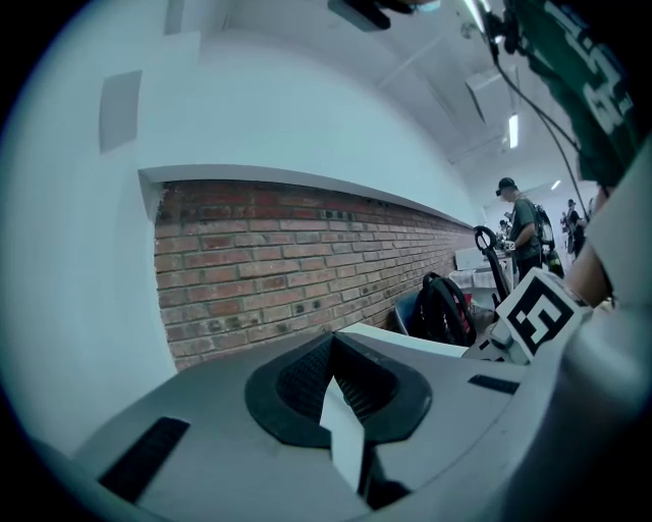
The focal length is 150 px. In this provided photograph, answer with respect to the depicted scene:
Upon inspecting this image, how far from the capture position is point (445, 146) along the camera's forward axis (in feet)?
7.339

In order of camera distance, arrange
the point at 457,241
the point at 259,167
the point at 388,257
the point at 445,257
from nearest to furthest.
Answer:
the point at 259,167
the point at 388,257
the point at 445,257
the point at 457,241

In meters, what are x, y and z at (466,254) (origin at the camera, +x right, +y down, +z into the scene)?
(1.642, -0.055, 1.485)

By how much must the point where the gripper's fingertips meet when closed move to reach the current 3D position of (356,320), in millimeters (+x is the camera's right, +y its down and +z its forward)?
(128, 256, 625)

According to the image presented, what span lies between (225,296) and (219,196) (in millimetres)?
380

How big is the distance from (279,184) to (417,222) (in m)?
1.146

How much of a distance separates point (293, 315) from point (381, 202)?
0.885 m

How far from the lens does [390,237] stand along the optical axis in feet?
3.198

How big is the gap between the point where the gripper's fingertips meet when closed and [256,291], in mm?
507

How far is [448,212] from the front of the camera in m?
1.427

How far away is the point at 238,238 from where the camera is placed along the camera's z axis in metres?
0.524

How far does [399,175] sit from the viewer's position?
0.931 m

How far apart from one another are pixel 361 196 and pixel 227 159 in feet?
2.373

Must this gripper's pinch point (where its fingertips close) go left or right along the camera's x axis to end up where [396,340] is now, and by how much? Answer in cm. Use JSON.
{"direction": "right", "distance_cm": 24.0}

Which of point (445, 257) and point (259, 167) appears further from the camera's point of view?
point (445, 257)

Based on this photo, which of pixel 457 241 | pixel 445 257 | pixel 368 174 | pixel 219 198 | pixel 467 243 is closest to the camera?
pixel 219 198

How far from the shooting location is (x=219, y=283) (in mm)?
468

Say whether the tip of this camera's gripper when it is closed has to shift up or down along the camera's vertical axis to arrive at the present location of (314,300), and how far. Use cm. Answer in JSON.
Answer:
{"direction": "down", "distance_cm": 12.3}

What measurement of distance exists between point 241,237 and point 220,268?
14.0 cm

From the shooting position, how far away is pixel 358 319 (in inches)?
29.19

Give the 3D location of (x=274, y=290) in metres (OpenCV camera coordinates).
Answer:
(-0.208, 0.119, 0.565)

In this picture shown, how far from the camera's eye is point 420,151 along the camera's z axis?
1.326m

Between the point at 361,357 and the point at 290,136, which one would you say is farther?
the point at 290,136

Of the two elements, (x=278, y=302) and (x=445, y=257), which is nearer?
(x=278, y=302)

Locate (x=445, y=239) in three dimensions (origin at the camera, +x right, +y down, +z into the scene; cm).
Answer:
(138.3, -23.6, 156.2)

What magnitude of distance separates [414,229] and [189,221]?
1408 mm

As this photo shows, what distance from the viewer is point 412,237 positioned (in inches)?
44.38
